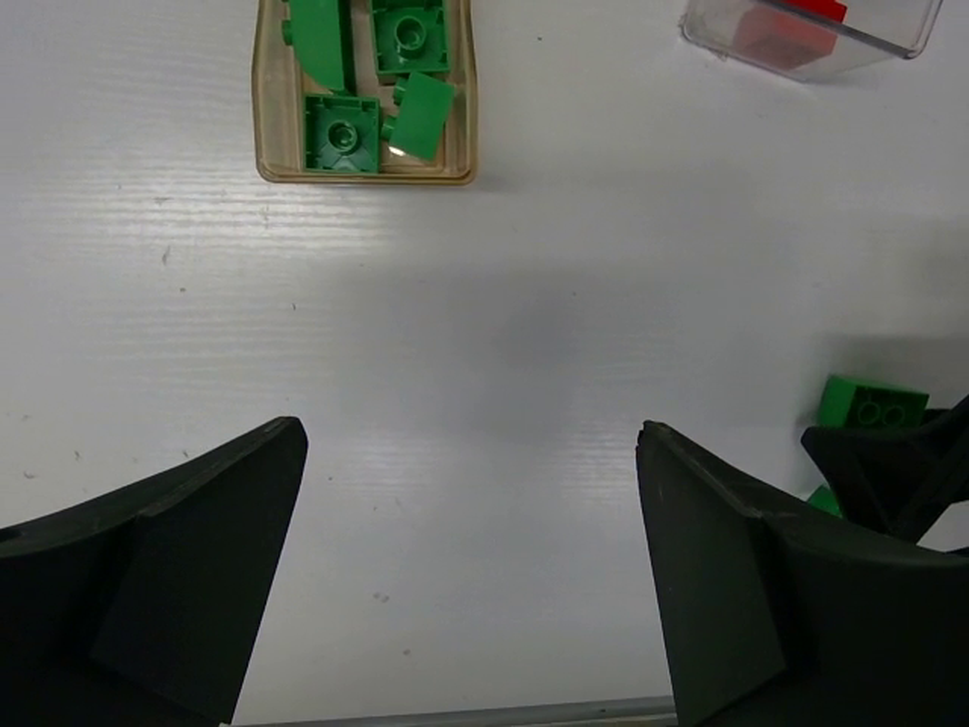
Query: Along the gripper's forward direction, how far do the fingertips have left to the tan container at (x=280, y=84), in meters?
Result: 0.167
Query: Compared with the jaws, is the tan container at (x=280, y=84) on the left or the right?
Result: left
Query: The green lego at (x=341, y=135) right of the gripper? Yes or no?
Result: no
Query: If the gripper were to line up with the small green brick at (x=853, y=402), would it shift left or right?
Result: right
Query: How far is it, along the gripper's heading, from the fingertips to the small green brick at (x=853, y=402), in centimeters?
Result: 10.8
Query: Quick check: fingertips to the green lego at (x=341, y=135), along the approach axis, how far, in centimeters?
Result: 15.5
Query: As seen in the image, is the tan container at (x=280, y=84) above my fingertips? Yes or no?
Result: yes
